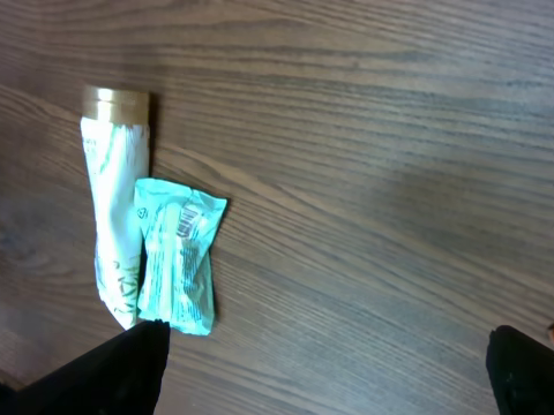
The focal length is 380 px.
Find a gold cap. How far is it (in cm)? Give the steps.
Position in the image: (117, 105)
Opposite edges: (113, 123), (117, 91)
Size in pixels = √((117 - 113)² + (123 - 91)²) = 32 px
True size ≈ 2.4 cm
Distance = focal length · true size / size in pixels = 380 · 2.4 / 32 = 28.5 cm
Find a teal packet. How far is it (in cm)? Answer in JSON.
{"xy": [178, 211], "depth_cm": 30.0}
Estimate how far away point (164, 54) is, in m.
0.31
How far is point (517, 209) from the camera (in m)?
0.25
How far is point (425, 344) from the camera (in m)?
0.28
